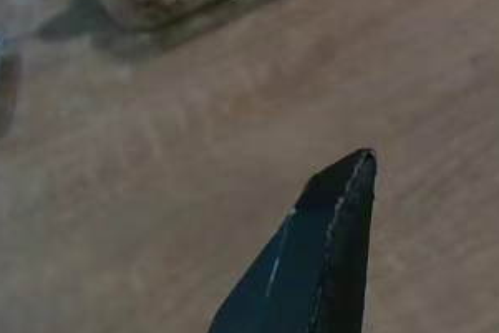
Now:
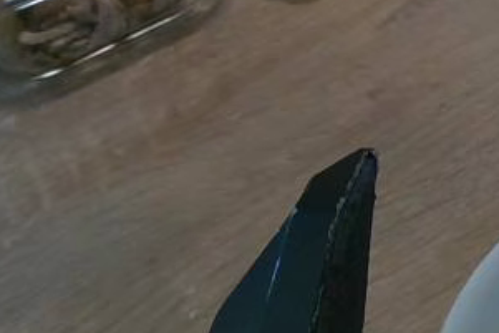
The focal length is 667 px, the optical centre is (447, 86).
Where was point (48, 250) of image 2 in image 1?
[157, 199]
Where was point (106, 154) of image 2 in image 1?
[211, 109]
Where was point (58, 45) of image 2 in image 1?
[169, 0]
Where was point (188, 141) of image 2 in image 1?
[289, 100]
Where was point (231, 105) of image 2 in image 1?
[331, 65]
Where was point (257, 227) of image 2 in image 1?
hidden
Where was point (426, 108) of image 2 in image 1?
out of view
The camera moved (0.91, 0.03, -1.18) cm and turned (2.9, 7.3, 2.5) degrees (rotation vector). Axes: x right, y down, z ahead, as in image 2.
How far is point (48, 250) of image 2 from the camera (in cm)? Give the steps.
In image 1: (157, 199)
Lens distortion: small
With the camera's turn undone = (157, 199) rotated by (-2.9, -7.3, -2.5) degrees = (52, 259)
Disparity in y = 259 - 250 = 9 px, too small to triangulate
Depth by eye ≈ 28.2 cm
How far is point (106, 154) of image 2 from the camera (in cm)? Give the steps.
In image 1: (211, 109)
Lens distortion: small
With the camera's turn undone = (211, 109) rotated by (-2.9, -7.3, -2.5) degrees = (111, 158)
Disparity in x = 111 - 106 = 5 px, too small to triangulate
Depth by eye ≈ 32.3 cm
